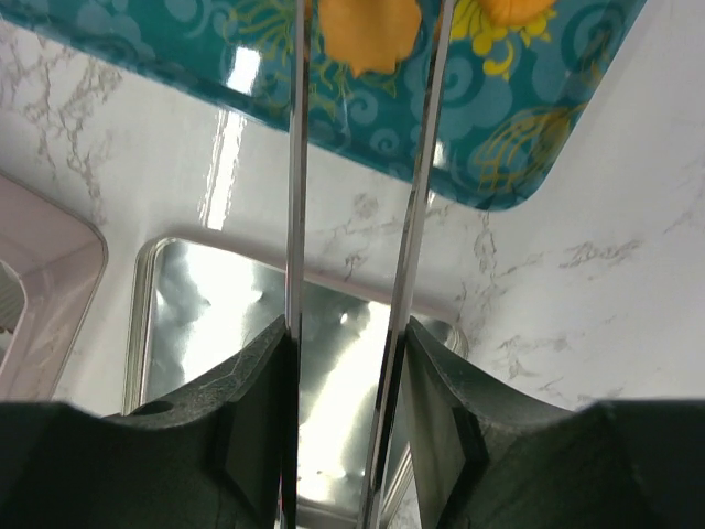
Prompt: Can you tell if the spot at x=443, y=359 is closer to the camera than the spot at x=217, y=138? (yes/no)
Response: yes

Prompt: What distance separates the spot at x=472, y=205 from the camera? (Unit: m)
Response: 0.199

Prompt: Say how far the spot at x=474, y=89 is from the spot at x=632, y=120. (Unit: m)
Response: 0.075

